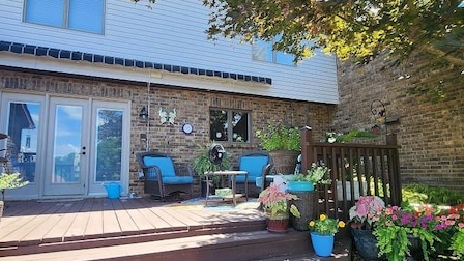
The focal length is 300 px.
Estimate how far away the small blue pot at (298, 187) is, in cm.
343.2
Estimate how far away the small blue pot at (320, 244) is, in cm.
315.0
